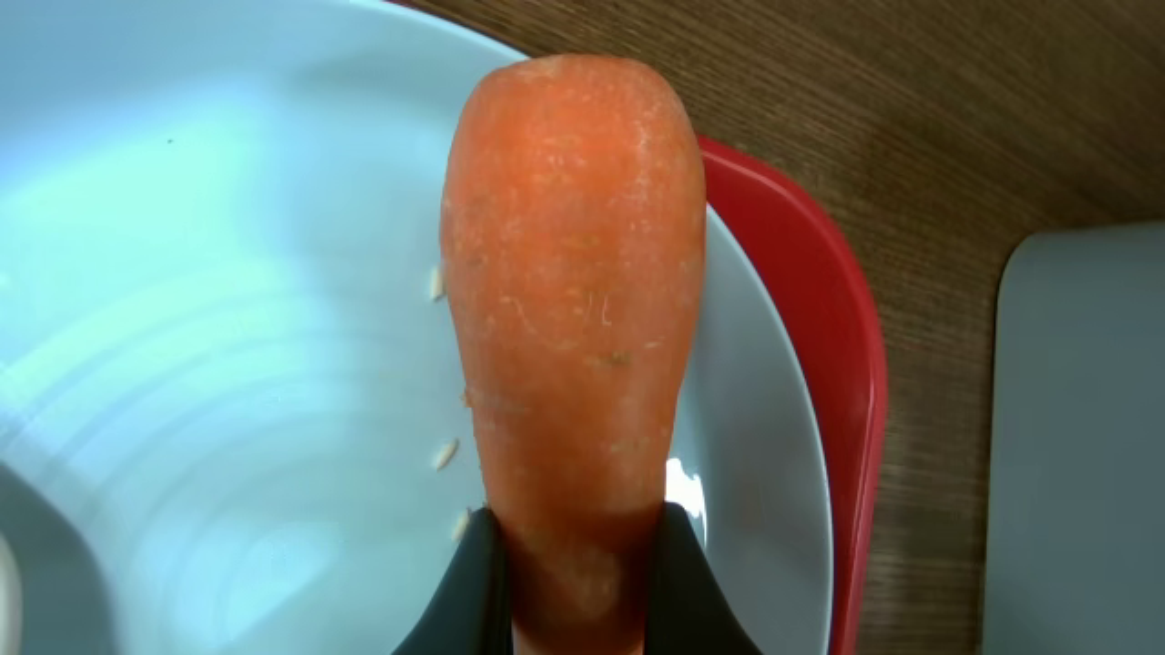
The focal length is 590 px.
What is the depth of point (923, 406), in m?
0.166
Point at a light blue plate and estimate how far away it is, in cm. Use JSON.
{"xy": [232, 412], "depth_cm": 9.2}
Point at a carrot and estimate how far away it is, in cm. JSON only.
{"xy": [572, 202], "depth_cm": 6.8}
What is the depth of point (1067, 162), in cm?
20.2
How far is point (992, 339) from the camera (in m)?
0.180
